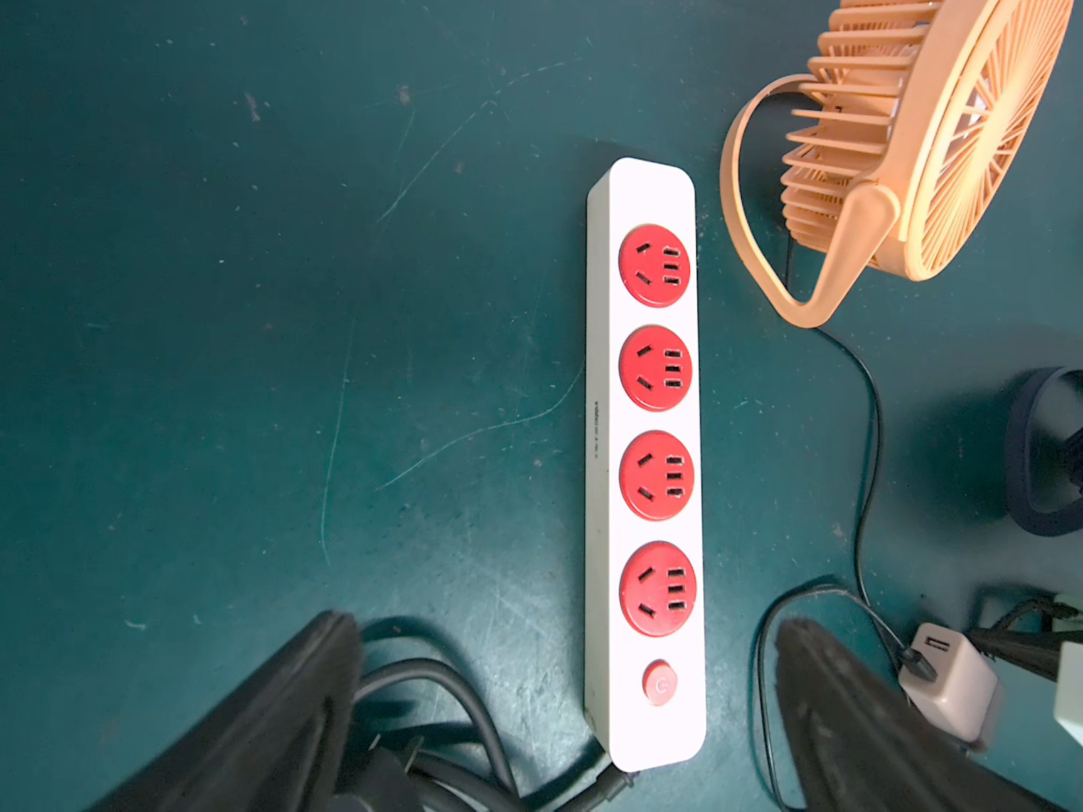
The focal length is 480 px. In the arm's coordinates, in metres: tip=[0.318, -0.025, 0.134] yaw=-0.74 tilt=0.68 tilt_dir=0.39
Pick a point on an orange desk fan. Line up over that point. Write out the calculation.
Orange desk fan: at (928, 78)
Going straight down, the gripper lands at: (480, 535)
Gap right in the picture ≈ 0.142 m
Gap up in the picture ≈ 0.158 m
Picture right, in the arm's axes = (cos(yaw), sin(yaw)) = (cos(-0.74), sin(-0.74)) = (0.738, -0.674)
Picture up, in the arm's axes = (-sin(yaw), cos(yaw)) = (0.674, 0.738)
Move = gap right × picture right + gap up × picture up = 0.142 × (0.738, -0.674) + 0.158 × (0.674, 0.738) = (0.211, 0.021) m
Target = tip + move = (0.318, -0.025) + (0.211, 0.021) = (0.529, -0.004) m
Length of the move = √(0.211² + 0.021²) = 0.212 m
Lined up already (within 0.02 m)? 0.212 ≥ 0.02, so no
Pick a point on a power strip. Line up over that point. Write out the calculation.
Power strip: at (643, 514)
Going straight down, the gripper lands at: (480, 535)
Gap right in the picture ≈ 0.063 m
Gap up in the picture ≈ 0.009 m
Picture right, in the arm's axes = (cos(yaw), sin(yaw)) = (cos(-0.74), sin(-0.74)) = (0.738, -0.674)
Picture up, in the arm's axes = (-sin(yaw), cos(yaw)) = (0.674, 0.738)
Move = gap right × picture right + gap up × picture up = 0.063 × (0.738, -0.674) + 0.009 × (0.674, 0.738) = (0.053, -0.036) m
Target = tip + move = (0.318, -0.025) + (0.053, -0.036) = (0.371, -0.061) m
Length of the move = √(0.053² + (-0.036)²) = 0.064 m
Lined up already (within 0.02 m)? 0.064 ≥ 0.02, so no
